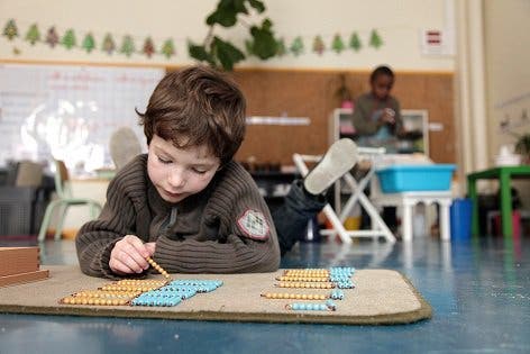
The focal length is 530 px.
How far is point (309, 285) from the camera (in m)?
0.873
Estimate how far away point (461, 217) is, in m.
3.371
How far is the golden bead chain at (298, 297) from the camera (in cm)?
75.7
